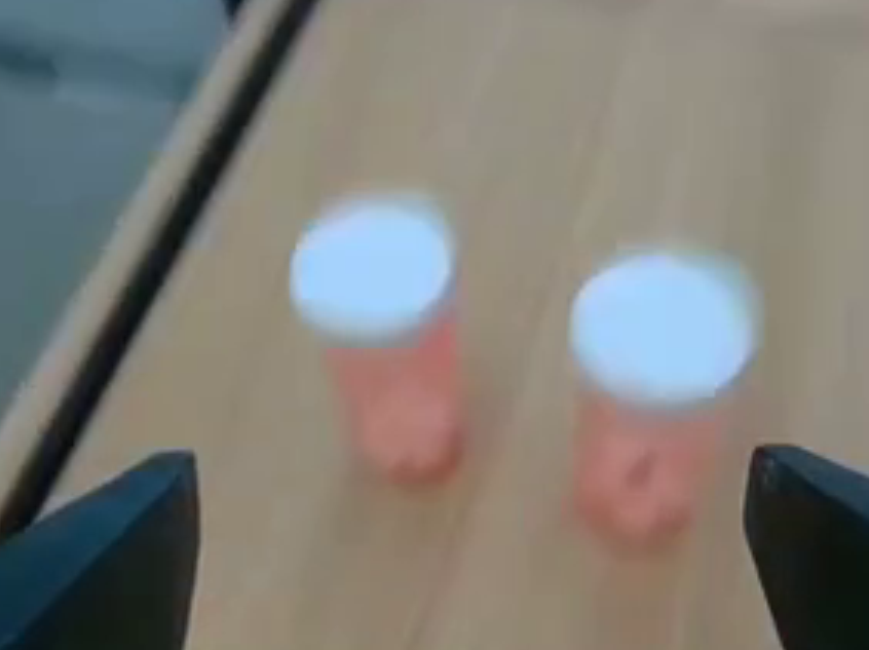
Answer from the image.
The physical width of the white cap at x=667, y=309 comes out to 2.7 centimeters.
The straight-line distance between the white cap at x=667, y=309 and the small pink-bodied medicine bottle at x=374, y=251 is 4.7 centimeters.
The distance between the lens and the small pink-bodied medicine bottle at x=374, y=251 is 16.2 centimeters.
